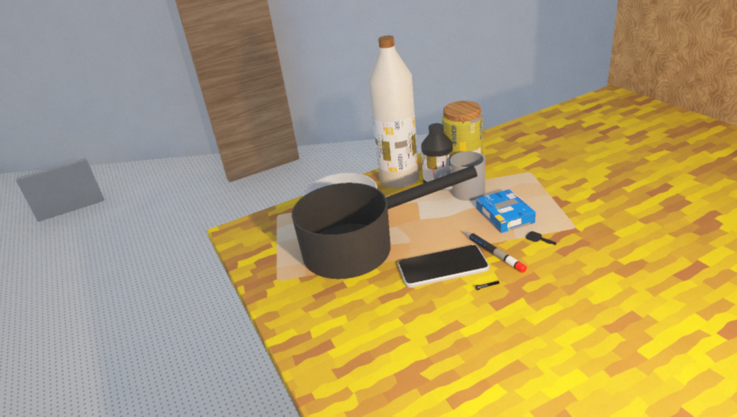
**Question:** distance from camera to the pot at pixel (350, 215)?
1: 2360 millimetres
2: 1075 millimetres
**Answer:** 2

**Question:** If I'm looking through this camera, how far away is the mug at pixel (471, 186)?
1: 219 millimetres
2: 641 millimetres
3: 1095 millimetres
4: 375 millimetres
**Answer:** 3

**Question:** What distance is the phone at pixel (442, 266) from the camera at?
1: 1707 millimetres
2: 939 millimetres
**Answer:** 2

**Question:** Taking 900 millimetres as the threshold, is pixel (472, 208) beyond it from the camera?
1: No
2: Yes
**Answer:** 2

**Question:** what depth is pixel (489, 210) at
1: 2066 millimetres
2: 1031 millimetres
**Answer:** 2

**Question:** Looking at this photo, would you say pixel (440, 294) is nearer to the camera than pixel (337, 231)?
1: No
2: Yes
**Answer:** 2

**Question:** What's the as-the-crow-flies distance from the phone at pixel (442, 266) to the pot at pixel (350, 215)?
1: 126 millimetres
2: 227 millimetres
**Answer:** 2

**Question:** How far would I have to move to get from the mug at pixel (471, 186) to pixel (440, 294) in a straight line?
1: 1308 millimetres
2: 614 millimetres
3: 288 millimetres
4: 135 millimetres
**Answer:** 3

